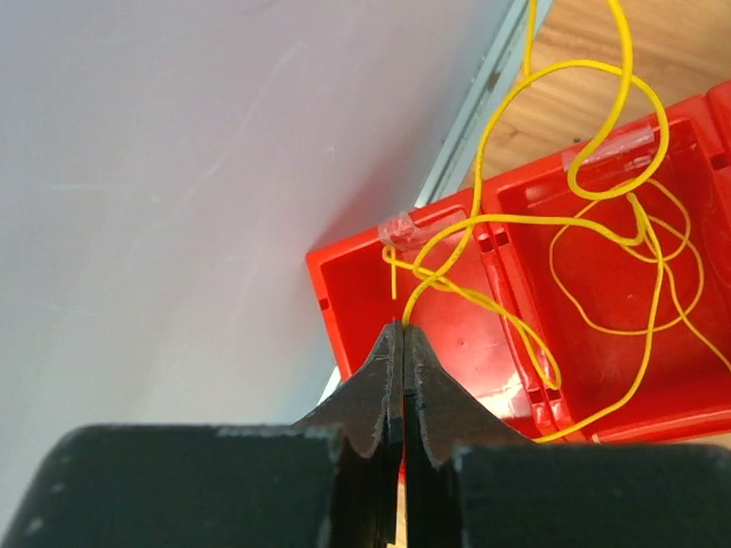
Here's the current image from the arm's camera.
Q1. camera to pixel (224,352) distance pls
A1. 308mm, roughly.

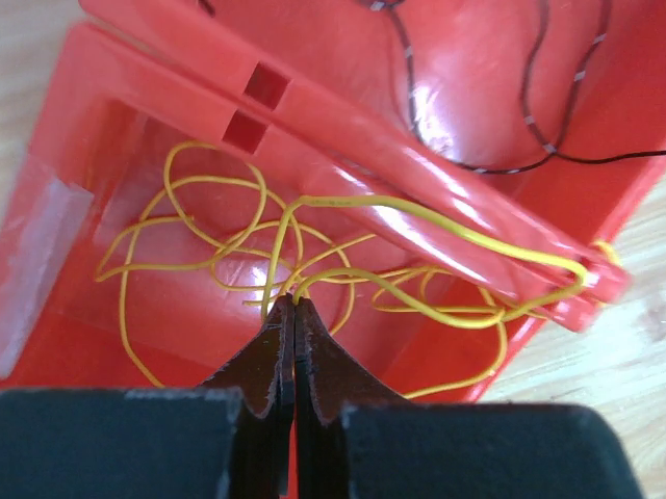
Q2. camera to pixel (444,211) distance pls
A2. 101mm, roughly.

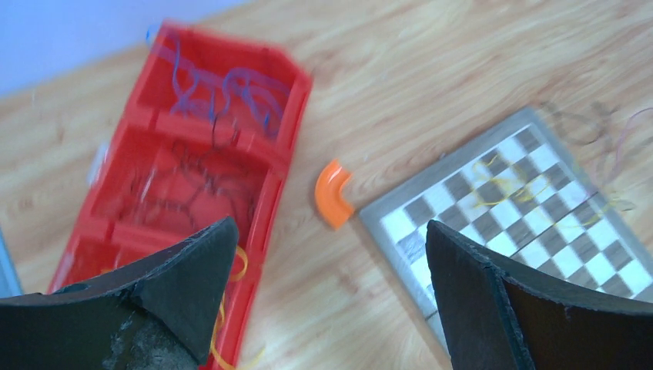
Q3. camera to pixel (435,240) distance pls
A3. 137mm, roughly.

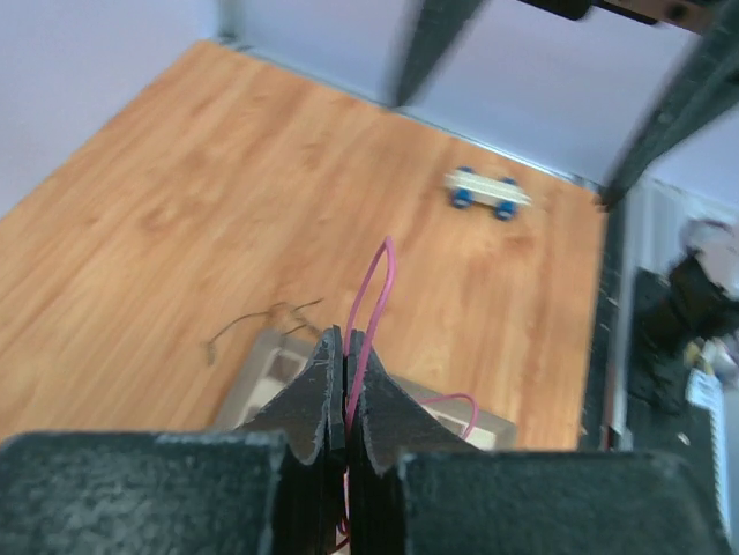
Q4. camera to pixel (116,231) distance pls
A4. 584mm, roughly.

